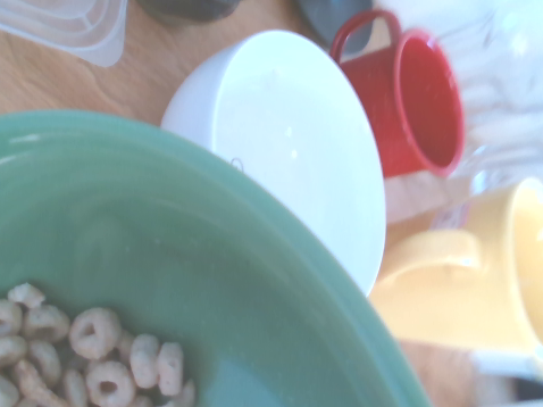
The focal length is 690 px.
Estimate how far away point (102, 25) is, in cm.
31.6
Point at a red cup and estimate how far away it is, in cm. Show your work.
Pixel: (414, 102)
Edges: (368, 10), (441, 176)
Size in the image = sqrt((441 - 368)^2 + (176 - 10)^2) = 181 px
True size: about 11.5 cm
Distance from the camera = focal length * true size / size in the image = 690 * 11.5 / 181 = 43.8 cm
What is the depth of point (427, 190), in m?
0.56
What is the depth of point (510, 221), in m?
0.39
